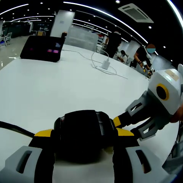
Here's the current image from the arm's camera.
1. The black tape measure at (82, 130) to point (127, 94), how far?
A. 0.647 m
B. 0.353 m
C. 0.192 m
B.
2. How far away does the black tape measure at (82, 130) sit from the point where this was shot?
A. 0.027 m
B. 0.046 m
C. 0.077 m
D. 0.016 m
C.
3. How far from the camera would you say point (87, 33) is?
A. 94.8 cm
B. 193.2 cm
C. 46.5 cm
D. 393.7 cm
A.
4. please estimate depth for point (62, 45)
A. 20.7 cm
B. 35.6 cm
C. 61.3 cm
B.
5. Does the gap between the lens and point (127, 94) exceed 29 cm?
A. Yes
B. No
A.
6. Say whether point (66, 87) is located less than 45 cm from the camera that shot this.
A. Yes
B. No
A.
